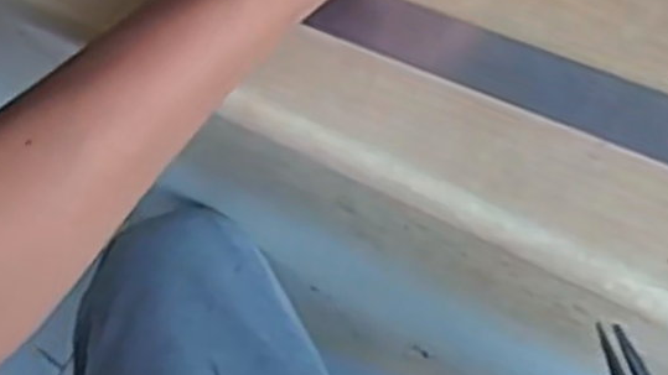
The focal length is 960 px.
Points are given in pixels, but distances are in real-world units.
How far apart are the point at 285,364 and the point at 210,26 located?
312 mm

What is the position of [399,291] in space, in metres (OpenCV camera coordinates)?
(0.052, 0.080, 0.755)

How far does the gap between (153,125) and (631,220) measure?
0.163 m

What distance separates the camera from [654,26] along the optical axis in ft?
1.142

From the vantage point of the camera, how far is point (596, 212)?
32.3 centimetres

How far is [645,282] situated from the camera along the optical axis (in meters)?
0.312

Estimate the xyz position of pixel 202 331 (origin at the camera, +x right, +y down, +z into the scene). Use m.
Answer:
(-0.076, 0.084, 0.598)

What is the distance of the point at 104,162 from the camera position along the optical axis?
32.1cm

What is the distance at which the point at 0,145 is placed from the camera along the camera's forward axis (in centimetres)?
30.7

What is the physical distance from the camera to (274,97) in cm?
36.9

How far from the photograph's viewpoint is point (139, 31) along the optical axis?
1.057ft

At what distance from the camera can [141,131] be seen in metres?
0.323

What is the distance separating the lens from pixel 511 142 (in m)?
0.332

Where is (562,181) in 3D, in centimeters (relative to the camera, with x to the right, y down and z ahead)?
(7.9, -0.2, 32.8)
